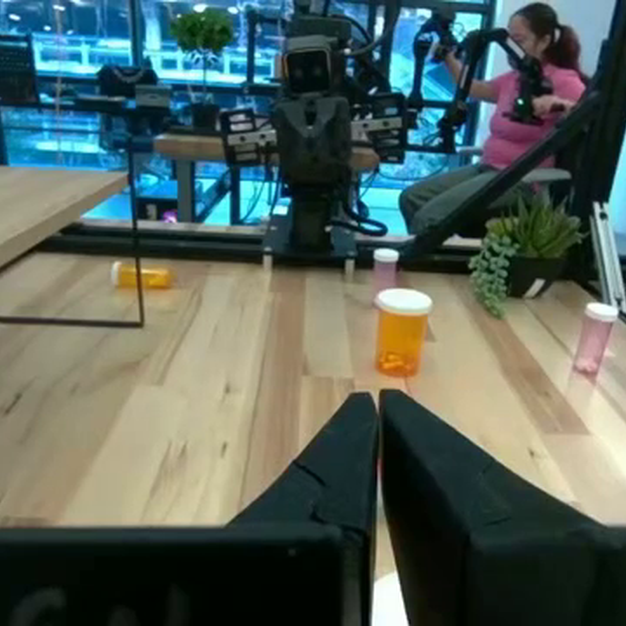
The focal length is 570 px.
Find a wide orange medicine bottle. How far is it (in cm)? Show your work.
Location: (404, 303)
Endpoints: (404, 289), (404, 376)
Size in the image = 376 - 289 = 87 px
True size ≈ 7.5 cm
Distance = focal length × true size / size in the image = 570 × 7.5 / 87 = 49.1 cm
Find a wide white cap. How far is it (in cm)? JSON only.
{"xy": [600, 312], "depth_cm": 49.8}
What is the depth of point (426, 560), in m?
0.073
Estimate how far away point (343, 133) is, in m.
0.530
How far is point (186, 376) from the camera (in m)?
0.468
